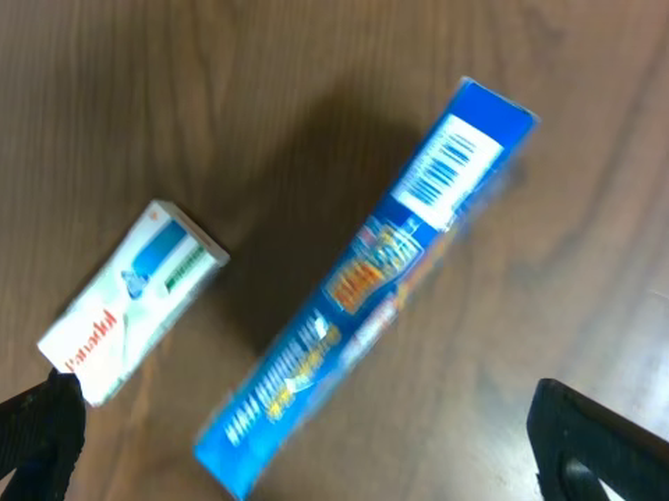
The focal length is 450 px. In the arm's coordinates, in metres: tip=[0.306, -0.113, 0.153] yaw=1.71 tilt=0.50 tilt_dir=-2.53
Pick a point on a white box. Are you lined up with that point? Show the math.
White box: at (135, 299)
Where the gripper would land: (350, 353)
Error right in the picture ≈ -0.135 m
Error up in the picture ≈ 0.008 m
Picture right, in the arm's axes = (cos(yaw), sin(yaw)) = (cos(1.71), sin(1.71)) = (-0.139, 0.990)
Picture up, in the arm's axes = (-sin(yaw), cos(yaw)) = (-0.990, -0.139)
Move = error right * picture right + error up * picture up = -0.135 * (-0.139, 0.990) + 0.008 * (-0.990, -0.139) = (0.011, -0.135) m
Goal = tip + move = (0.306, -0.113) + (0.011, -0.135) = (0.317, -0.248) m
Length of the move = sqrt(0.011^2 + (-0.135)^2) = 0.135 m
Lined up (within 0.02 m)? 0.135 >= 0.02, so no
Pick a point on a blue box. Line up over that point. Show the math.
Blue box: at (371, 287)
Where the gripper would land: (350, 353)
Error right in the picture ≈ 0.007 m
Error up in the picture ≈ 0.023 m
Picture right, in the arm's axes = (cos(yaw), sin(yaw)) = (cos(1.71), sin(1.71)) = (-0.139, 0.990)
Picture up, in the arm's axes = (-sin(yaw), cos(yaw)) = (-0.990, -0.139)
Move = error right * picture right + error up * picture up = 0.007 * (-0.139, 0.990) + 0.023 * (-0.990, -0.139) = (-0.024, 0.004) m
Goal = tip + move = (0.306, -0.113) + (-0.024, 0.004) = (0.282, -0.109) m
Length of the move = sqrt((-0.024)^2 + 0.004^2) = 0.024 m
Lined up to begin with (within 0.02 m)? 0.024 >= 0.02, so no
